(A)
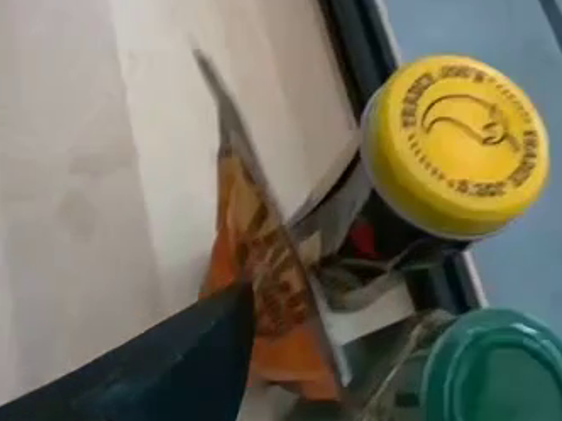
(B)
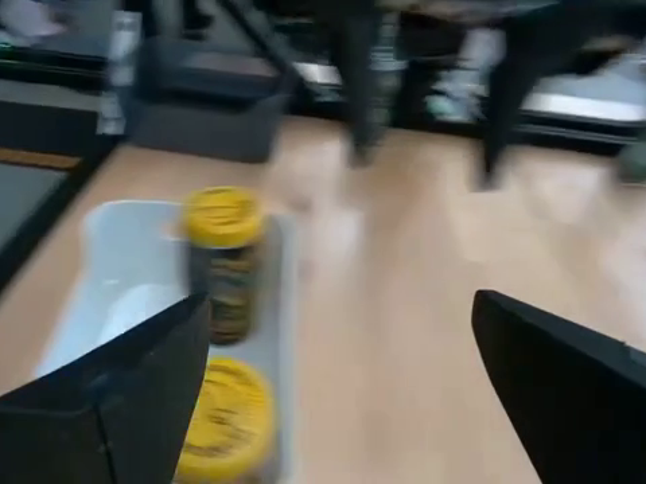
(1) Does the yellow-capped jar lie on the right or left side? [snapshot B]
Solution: left
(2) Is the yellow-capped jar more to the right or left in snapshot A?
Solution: right
